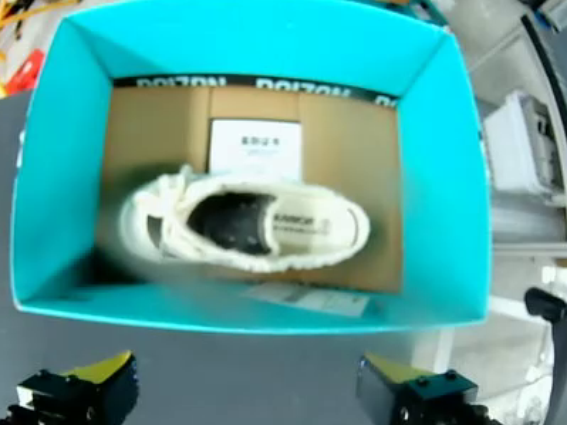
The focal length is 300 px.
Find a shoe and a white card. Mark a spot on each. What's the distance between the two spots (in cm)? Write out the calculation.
Shoe: at (252, 223), depth: about 28.0 cm
White card: at (245, 145), depth: about 34.6 cm
Gap in the image plane: about 10.2 cm
Depth gap = 34.6 - 28.0 = 6.6 cm
Total distance = sqrt(gap in the image plane^2 + depth gap^2) = sqrt(10.2^2 + 6.6^2) = 12.1 cm
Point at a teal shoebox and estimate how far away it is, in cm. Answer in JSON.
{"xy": [118, 41], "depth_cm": 24.7}
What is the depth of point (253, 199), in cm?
29.4
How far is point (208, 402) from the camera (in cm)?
35.2
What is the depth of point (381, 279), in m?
0.341
